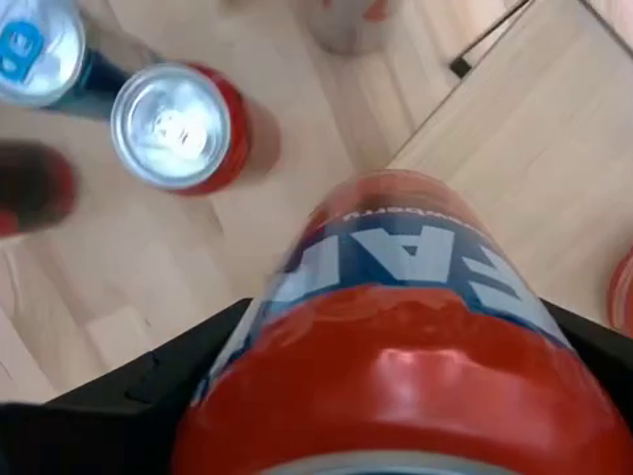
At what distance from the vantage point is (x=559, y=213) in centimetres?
17.2

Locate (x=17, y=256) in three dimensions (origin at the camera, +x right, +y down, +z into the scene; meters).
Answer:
(-0.228, 0.015, 0.346)

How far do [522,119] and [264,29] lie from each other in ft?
0.688

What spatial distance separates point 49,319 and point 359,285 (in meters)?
0.367

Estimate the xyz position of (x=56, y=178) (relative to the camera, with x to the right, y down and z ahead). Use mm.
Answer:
(-181, -41, 313)

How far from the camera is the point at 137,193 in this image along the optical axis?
0.332 m

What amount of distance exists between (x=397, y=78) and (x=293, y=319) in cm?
28.3

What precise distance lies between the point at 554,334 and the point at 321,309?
0.120ft

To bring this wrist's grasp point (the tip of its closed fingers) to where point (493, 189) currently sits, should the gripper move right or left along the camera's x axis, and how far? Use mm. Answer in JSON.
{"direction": "right", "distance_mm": 54}

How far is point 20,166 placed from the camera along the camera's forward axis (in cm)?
28.2

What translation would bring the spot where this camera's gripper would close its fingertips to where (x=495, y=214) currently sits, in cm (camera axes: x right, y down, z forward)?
(5.5, -2.9, 6.6)

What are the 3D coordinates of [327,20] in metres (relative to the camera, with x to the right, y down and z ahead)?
(0.007, -0.123, 0.243)

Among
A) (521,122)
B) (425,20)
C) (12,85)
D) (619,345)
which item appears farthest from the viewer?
(425,20)

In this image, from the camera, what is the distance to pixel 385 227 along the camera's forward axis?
80 millimetres

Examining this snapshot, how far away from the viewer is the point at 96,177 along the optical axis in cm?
33.2

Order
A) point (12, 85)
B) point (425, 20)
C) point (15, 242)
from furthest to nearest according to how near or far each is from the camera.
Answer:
point (15, 242) → point (425, 20) → point (12, 85)

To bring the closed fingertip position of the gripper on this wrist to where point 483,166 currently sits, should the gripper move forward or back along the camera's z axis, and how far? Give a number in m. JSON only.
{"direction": "forward", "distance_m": 0.063}

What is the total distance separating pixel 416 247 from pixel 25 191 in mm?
287

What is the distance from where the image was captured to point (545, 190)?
17.0cm

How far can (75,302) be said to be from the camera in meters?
0.350

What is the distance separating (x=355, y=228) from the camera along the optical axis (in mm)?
82

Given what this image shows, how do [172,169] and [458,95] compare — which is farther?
[172,169]

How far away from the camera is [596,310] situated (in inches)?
6.98

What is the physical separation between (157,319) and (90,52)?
21.6cm

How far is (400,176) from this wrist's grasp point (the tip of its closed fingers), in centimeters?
5.0

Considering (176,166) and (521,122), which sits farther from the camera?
(176,166)

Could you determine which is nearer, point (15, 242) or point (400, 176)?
point (400, 176)
